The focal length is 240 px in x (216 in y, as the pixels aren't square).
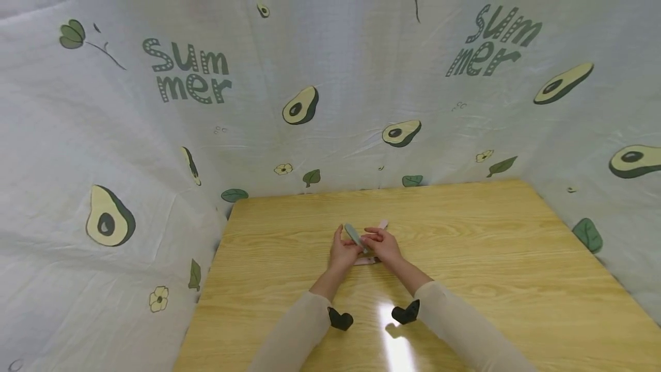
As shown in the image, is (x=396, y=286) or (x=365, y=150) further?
(x=365, y=150)

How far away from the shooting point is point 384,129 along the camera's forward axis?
24.53 inches

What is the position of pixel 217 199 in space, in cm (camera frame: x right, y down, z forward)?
(-34.9, 4.7, 73.7)

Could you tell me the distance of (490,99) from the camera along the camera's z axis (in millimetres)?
548

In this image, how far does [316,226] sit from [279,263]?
0.530 feet

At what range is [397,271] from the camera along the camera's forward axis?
503mm

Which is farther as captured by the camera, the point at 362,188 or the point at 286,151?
the point at 362,188

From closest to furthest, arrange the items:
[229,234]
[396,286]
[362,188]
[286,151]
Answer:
1. [396,286]
2. [286,151]
3. [229,234]
4. [362,188]

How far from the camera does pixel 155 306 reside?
464mm

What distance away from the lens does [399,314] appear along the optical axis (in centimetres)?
45.2

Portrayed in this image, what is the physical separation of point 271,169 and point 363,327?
51.7cm

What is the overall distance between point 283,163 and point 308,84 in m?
0.27

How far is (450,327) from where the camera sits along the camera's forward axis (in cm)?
39.4

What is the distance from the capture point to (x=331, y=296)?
1.583 feet

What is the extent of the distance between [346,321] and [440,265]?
11.61 inches

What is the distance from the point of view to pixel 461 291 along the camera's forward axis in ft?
1.82

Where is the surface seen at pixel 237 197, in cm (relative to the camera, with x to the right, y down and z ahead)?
(-32.9, 4.3, 84.2)

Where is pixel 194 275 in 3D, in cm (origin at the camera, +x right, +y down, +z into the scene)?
(-32.9, 24.1, 57.4)

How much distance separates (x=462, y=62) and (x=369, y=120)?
22.7 centimetres

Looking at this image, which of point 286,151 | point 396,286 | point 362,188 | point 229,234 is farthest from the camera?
point 362,188

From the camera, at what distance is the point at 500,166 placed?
0.75 meters

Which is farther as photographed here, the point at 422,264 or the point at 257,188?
the point at 257,188

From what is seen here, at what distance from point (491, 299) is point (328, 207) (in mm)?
490
